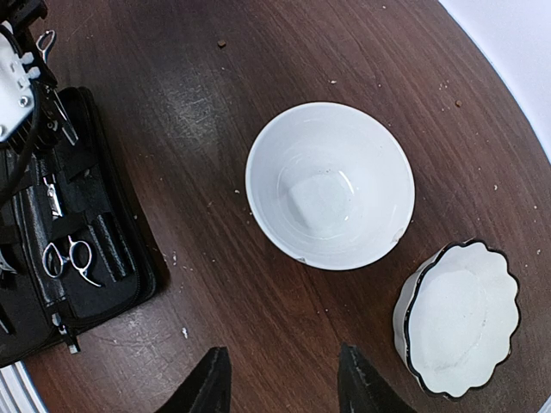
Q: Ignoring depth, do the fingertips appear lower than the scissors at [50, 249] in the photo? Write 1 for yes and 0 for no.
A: 1.
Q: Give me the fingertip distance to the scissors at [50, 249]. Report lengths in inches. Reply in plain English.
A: From the end effector fingertips to the scissors at [50, 249] it is 9.0 inches.
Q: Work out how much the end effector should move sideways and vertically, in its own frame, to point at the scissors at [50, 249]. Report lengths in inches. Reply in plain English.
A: The in-plane displacement from the gripper axis to the scissors at [50, 249] amounts to 8.0 inches to the left and 1.1 inches down.
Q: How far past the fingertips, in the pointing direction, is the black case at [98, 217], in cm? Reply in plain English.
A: Ignoring sideways offset, the black case at [98, 217] is ahead of the fingertips along the gripper's axis by 12.1 centimetres.
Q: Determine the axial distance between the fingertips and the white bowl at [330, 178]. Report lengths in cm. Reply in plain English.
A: Depth-wise, along the approach, the white bowl at [330, 178] lies in front of the fingers by 16.9 centimetres.
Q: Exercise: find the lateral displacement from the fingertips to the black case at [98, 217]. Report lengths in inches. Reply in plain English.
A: Lining my fingers up with the black case at [98, 217] takes a sideways move of 5.9 inches to the left.
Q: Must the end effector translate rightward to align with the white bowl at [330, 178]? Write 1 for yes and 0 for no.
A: 1
